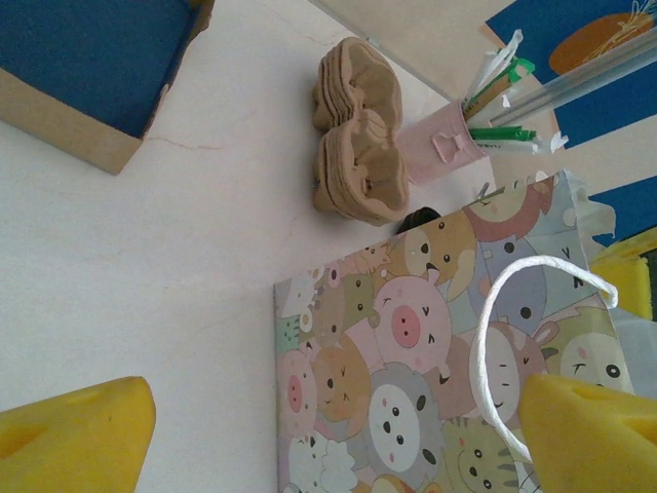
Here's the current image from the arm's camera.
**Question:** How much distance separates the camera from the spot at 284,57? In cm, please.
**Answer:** It's roughly 49.2 cm from the lens.

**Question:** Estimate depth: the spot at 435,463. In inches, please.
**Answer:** I'd estimate 9.0 in.

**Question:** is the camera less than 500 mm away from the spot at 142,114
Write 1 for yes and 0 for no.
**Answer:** 1

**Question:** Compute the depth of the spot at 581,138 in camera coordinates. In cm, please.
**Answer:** The depth is 80.5 cm.

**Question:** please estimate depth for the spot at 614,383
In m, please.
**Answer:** That's 0.175 m.

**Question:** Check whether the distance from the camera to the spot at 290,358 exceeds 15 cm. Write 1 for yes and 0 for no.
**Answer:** 1

